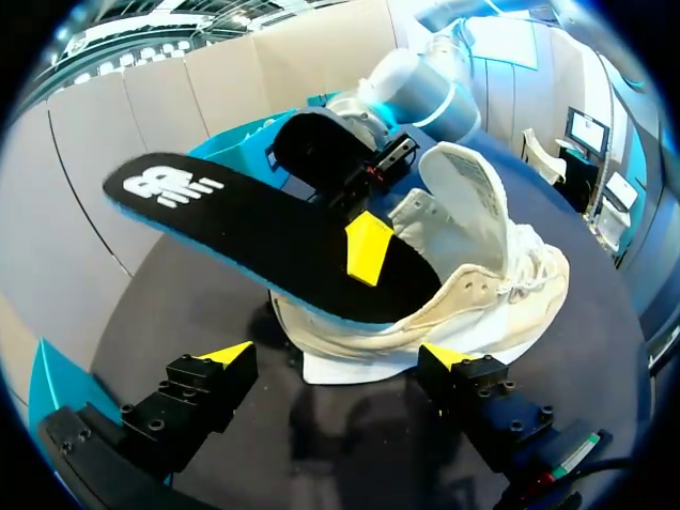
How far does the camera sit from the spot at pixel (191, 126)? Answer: I'd say 64.5 inches.
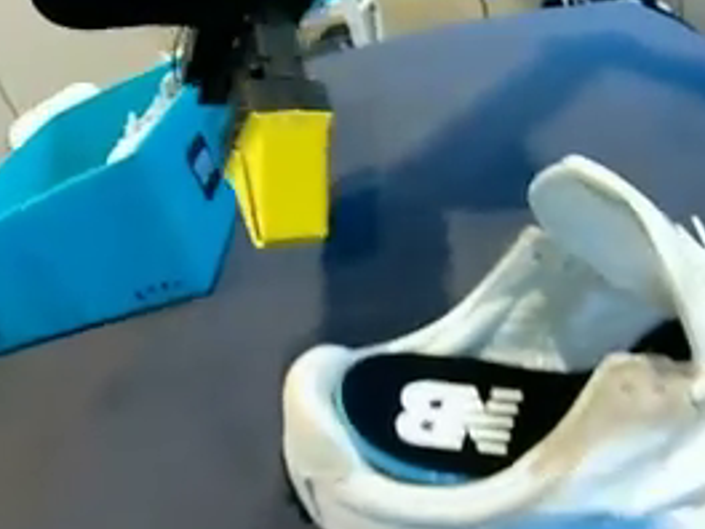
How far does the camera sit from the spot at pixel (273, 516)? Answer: I'd say 11.0 inches.
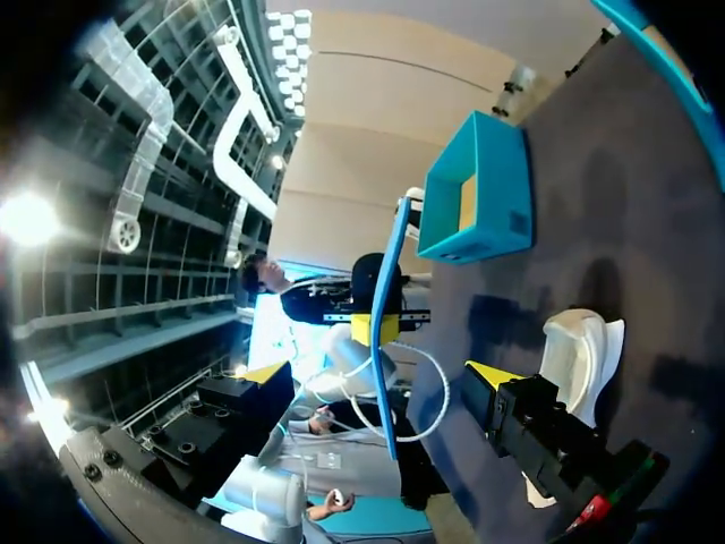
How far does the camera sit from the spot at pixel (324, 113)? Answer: I'd say 73.3 inches.
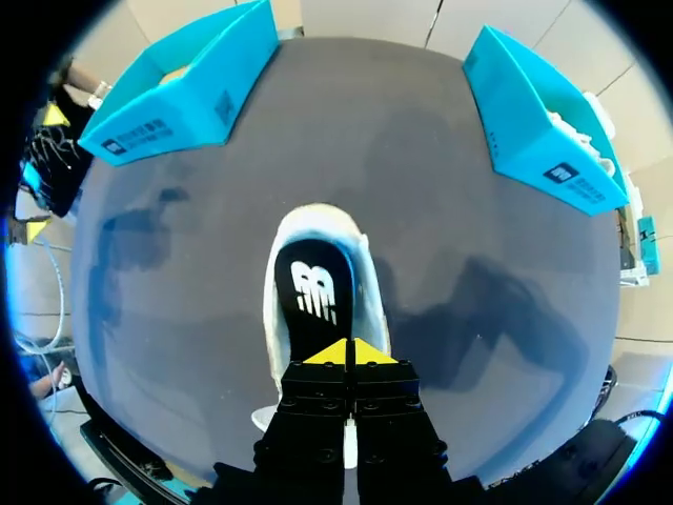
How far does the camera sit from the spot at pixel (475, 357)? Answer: I'd say 9.6 inches.
